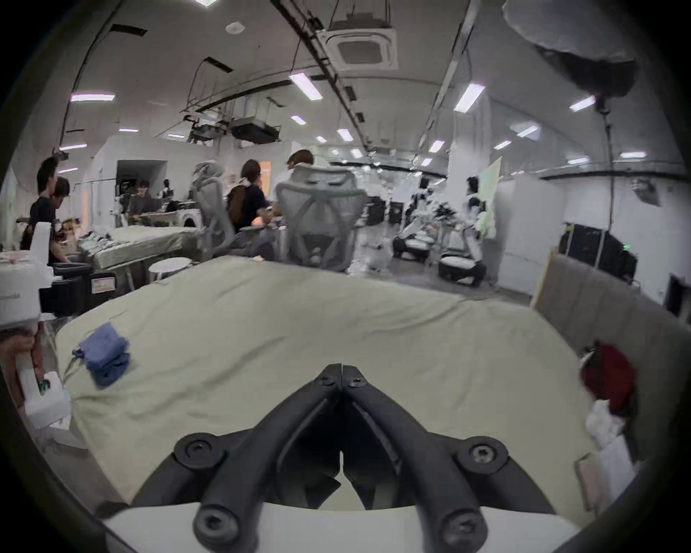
nearer item, the point at (313, 241) vs the point at (333, 328) ... the point at (333, 328)
greater camera distance (the point at (172, 252), the point at (490, 207)) ... the point at (490, 207)
direct distance the point at (495, 359)–the point at (172, 252) ... 231 centimetres
distance the point at (237, 123) to the point at (399, 279) ... 641 centimetres
lens-to-point at (495, 359) distance ... 49 centimetres
camera range to the point at (237, 123) ... 448 centimetres
the point at (399, 279) depth estimate ... 258 centimetres
